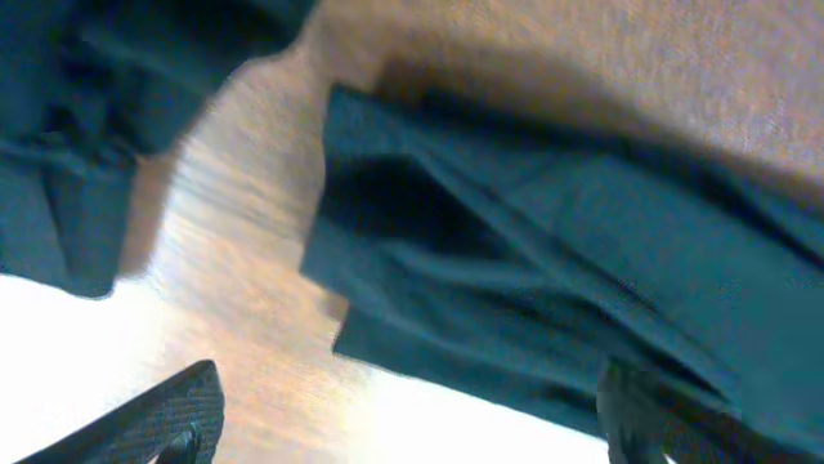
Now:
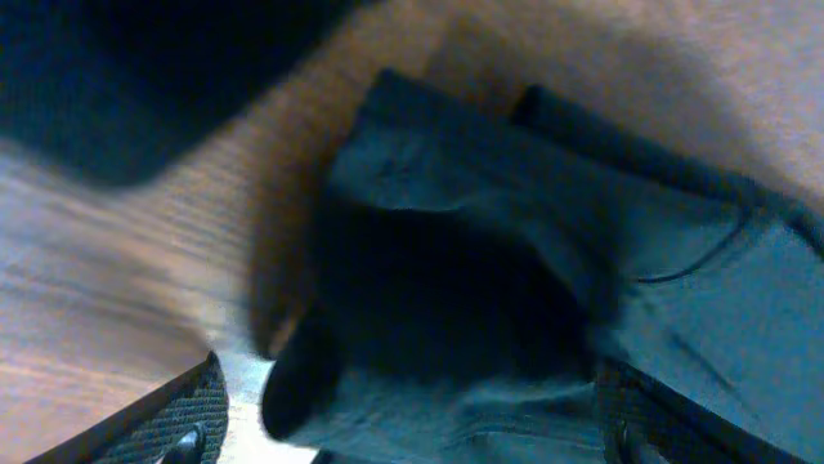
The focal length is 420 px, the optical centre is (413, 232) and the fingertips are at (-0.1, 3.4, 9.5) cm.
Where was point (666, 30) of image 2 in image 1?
[529, 46]
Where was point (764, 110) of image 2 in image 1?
[636, 88]
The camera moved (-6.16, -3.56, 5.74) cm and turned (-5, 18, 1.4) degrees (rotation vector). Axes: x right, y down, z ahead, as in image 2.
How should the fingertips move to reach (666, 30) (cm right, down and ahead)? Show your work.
Same point in image 1: (529, 46)
Lens distortion: small
With the camera's turn undone = (529, 46) rotated by (5, -18, -1.4) degrees = (391, 6)
Disparity in x = 391 - 666 = -275 px
Pixels from centre = 391 - 413 = -22 px
Depth = (focal length * move right - pixels from centre * move ahead) / disparity = (420 * (-6.16) - (-22) * 5.74) / (-275) = (-2587.2 - (-126.28)) / (-275) = -2460.92 / (-275) = 8.9 cm
Right of the camera = (x - centre x) * depth / focal length = (666 - 413) * 8.9 / 420 = 5.4 cm
Down from the camera = (y - centre y) * depth / focal length = (30 - 232) * 8.9 / 420 = -4.3 cm
Offset = (right, down, depth) - fingertips = (5.4, -4.3, 8.9) - (-0.1, 3.4, 9.5) = (5.5, -7.7, -0.6) cm
Would closing now pinch that exact spot? no
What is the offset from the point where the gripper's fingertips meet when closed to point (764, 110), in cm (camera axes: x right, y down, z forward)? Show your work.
Same point in image 1: (636, 88)
Lens distortion: small
With the camera's turn undone = (636, 88) rotated by (5, -18, -1.4) degrees = (488, 60)
Disparity in x = 488 - 764 = -276 px
Pixels from centre = 488 - 413 = 75 px
Depth = (focal length * move right - pixels from centre * move ahead) / disparity = (420 * (-6.16) - 75 * 5.74) / (-276) = (-2587.2 - 430.5) / (-276) = -3017.7 / (-276) = 10.9 cm
Right of the camera ~ 9.3 cm
Down from the camera ~ -3.2 cm
Offset = (right, down, depth) - fingertips = (9.3, -3.2, 10.9) - (-0.1, 3.4, 9.5) = (9.4, -6.6, 1.4) cm
Would closing now pinch that exact spot? no
